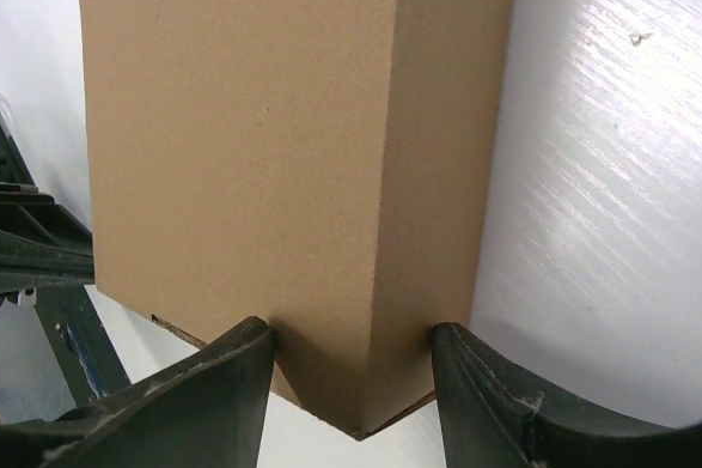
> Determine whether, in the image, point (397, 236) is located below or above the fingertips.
Above
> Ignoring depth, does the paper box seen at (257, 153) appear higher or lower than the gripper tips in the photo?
Higher
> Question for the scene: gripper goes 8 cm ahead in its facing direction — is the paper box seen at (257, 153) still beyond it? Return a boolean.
False
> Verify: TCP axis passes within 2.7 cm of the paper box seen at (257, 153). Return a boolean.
False
